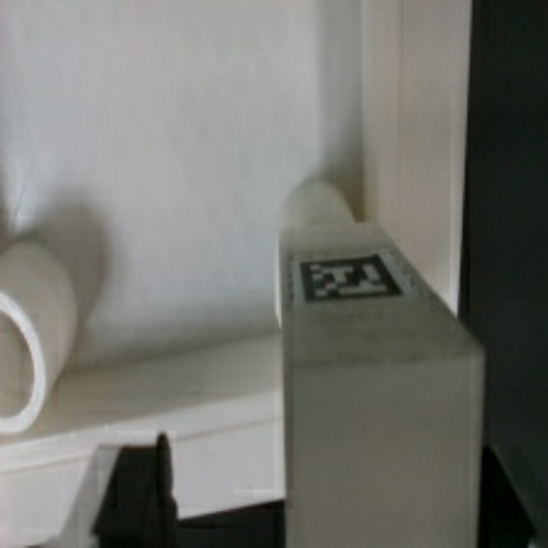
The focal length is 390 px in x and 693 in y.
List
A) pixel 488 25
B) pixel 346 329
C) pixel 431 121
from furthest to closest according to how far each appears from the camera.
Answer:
pixel 488 25 → pixel 431 121 → pixel 346 329

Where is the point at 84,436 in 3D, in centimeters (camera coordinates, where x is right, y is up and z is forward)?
(-7.0, -3.4, 14.1)

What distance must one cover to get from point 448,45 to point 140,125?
105mm

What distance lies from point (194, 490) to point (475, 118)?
133mm

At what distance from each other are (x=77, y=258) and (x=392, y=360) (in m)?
0.133

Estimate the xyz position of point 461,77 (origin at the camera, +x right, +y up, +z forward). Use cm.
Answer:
(5.5, 3.2, 11.6)

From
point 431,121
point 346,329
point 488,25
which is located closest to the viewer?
point 346,329

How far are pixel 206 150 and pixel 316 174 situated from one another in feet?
0.138

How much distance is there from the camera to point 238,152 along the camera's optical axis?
0.146 meters

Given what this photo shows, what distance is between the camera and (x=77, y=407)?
0.487ft

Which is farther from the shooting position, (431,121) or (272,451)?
(272,451)

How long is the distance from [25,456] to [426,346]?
145 mm

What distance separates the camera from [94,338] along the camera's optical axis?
0.523 ft

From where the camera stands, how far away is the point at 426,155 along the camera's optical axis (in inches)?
4.78

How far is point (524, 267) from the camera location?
162 mm

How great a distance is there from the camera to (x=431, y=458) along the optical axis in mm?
64

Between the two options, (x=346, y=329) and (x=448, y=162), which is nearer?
(x=346, y=329)

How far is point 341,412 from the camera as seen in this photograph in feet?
0.205

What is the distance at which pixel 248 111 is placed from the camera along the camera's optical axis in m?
0.142

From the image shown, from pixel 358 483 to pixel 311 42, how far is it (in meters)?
0.098

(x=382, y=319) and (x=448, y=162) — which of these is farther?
(x=448, y=162)

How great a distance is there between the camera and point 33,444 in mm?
142

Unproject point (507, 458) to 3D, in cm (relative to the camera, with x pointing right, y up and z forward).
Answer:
(4.6, -2.1, 7.7)
